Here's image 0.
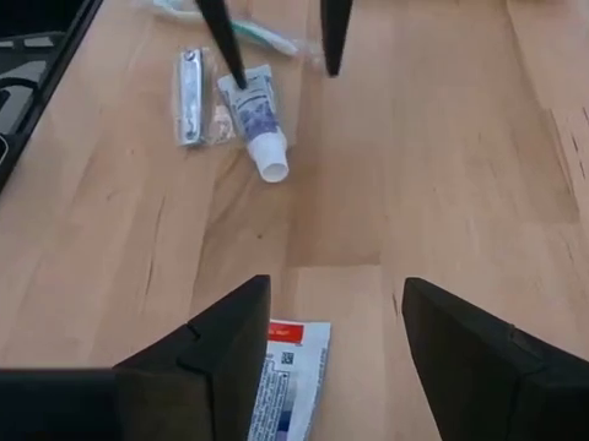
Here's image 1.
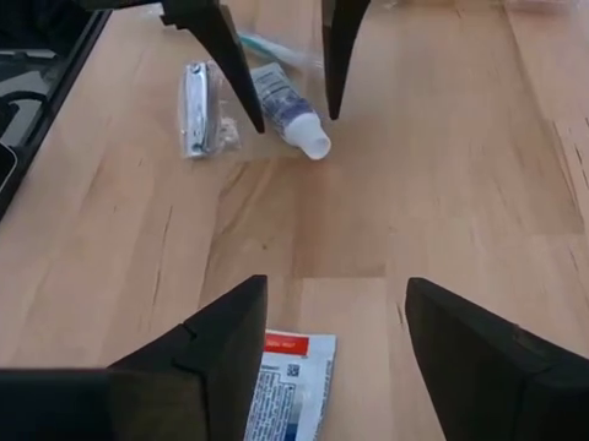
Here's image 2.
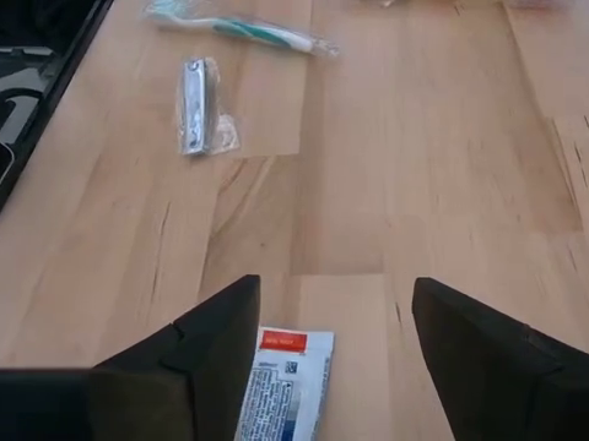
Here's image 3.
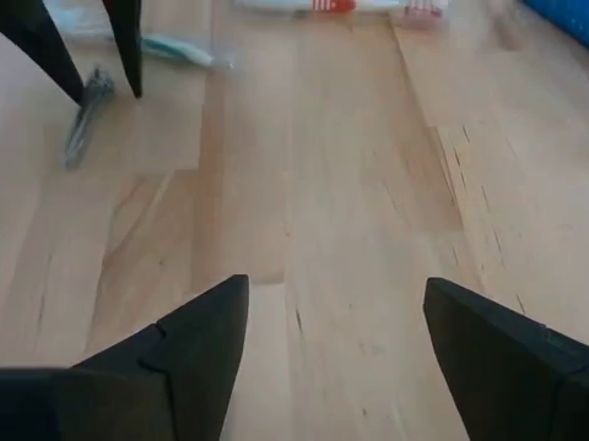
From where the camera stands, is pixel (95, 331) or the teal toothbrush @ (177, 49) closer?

pixel (95, 331)

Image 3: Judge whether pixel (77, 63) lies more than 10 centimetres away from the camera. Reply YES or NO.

YES

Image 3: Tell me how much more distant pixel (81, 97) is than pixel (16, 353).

8.1 centimetres

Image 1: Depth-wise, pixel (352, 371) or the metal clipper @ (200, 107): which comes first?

pixel (352, 371)

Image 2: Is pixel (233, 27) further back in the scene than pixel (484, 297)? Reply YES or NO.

YES

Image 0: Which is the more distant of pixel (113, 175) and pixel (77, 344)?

pixel (113, 175)

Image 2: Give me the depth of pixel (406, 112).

23.8 centimetres

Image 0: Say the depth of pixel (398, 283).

18.1 centimetres

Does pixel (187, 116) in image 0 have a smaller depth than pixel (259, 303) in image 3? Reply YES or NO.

NO

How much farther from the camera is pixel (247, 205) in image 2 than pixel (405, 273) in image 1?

3.8 centimetres

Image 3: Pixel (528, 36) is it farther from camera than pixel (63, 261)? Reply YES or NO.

YES

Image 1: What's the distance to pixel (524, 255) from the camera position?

18.0 centimetres

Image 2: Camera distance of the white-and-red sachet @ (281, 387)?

16.2 centimetres

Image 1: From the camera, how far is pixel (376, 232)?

20.1 centimetres

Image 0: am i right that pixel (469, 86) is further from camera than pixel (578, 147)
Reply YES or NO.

YES

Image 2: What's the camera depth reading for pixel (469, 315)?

7.8 centimetres

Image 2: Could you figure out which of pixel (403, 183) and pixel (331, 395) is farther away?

pixel (403, 183)

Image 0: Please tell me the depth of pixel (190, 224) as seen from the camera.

22.0 centimetres

